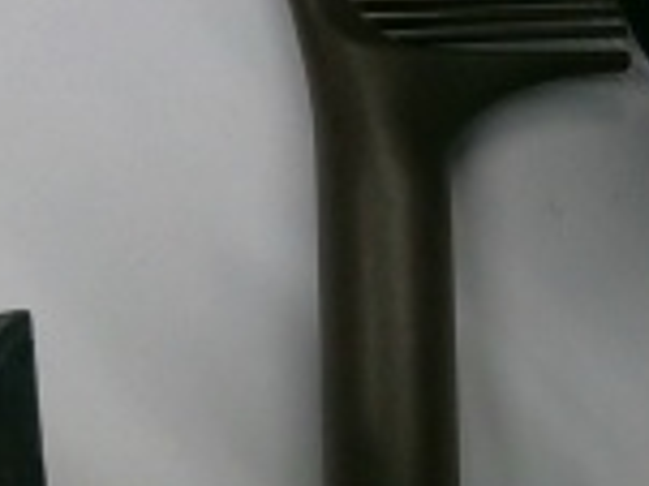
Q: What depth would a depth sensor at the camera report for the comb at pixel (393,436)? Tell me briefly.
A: Roughly 0.12m.
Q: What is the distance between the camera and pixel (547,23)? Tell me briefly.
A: 0.14m or so.
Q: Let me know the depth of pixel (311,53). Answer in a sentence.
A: I'd estimate 0.13m.
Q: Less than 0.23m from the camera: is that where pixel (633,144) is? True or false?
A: True.
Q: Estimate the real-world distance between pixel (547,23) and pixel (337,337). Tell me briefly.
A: About 0.05m, straight-line.
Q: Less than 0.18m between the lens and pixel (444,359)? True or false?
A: True.
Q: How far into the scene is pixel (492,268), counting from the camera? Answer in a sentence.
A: Its depth is about 0.14m.
